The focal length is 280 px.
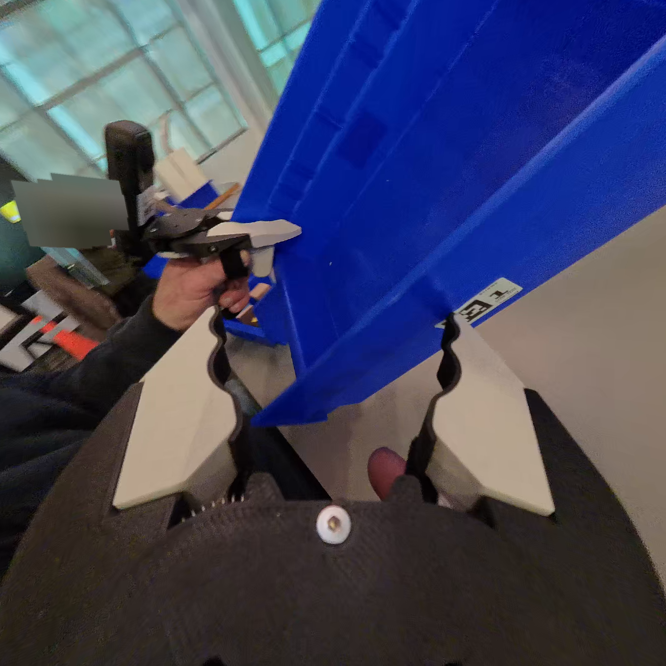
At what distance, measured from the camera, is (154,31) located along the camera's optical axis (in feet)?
11.497

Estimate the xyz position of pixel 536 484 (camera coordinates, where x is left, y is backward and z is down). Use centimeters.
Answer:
(-4.4, -6.0, 3.2)

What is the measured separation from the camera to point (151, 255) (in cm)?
29.1

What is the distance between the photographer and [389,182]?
0.817 ft

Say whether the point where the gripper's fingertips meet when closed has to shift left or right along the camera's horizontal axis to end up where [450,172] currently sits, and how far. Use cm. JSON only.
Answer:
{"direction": "right", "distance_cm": 8.2}

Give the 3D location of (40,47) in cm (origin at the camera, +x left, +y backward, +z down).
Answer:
(324.8, -309.8, -316.7)

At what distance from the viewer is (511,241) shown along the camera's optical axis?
0.331ft

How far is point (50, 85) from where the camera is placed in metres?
3.242

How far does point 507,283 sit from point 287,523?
0.130m

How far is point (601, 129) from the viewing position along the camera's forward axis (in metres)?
0.072

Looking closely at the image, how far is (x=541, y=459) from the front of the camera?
6.5cm

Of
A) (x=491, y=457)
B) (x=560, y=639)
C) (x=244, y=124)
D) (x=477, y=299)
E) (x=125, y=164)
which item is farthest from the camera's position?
(x=244, y=124)

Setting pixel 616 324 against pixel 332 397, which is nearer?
pixel 332 397

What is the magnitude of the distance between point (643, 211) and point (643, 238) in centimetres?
31.9

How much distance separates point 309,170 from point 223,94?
5340 mm

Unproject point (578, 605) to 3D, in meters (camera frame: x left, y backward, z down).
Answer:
(-0.039, -0.044, 0.043)

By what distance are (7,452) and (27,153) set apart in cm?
503.3

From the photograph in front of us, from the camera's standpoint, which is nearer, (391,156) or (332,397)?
(332,397)

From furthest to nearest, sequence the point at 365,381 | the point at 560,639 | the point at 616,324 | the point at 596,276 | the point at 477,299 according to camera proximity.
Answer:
1. the point at 596,276
2. the point at 616,324
3. the point at 365,381
4. the point at 477,299
5. the point at 560,639

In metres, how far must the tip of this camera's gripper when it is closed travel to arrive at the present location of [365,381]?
0.057

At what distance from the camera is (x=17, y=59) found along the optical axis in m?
3.052

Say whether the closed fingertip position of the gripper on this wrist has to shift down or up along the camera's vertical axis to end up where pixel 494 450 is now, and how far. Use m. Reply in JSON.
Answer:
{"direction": "down", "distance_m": 0.043}

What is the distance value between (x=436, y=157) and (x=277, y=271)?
6.99 inches

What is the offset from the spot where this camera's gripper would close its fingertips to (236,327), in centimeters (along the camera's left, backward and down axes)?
(18.1, -36.9, 0.4)

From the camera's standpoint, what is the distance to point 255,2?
147.00 inches

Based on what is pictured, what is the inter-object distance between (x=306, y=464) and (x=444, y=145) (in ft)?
1.117

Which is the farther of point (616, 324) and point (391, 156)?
point (616, 324)
